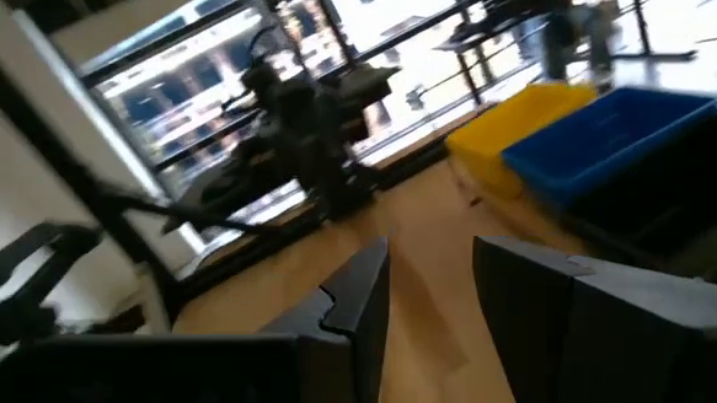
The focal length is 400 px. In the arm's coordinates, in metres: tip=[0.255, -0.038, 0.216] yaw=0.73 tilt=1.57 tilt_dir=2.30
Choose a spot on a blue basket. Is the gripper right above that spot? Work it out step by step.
Blue basket: at (567, 157)
Spot straight below the gripper: below the picture
Offset right in the picture ≈ 0.125 m
Offset up in the picture ≈ 0.304 m
Picture right, in the arm's axes = (cos(yaw), sin(yaw)) = (cos(0.73), sin(0.73)) = (0.745, 0.667)
Picture up, in the arm's axes = (-sin(yaw), cos(yaw)) = (-0.667, 0.745)
Move = offset right × picture right + offset up × picture up = 0.125 × (0.745, 0.667) + 0.304 × (-0.667, 0.745) = (-0.110, 0.310) m
Goal = tip + move = (0.255, -0.038) + (-0.110, 0.310) = (0.145, 0.272) m
Length of the move = √((-0.110)² + 0.310²) = 0.329 m
Lined up (within 0.02 m)? 0.329 ≥ 0.02, so no
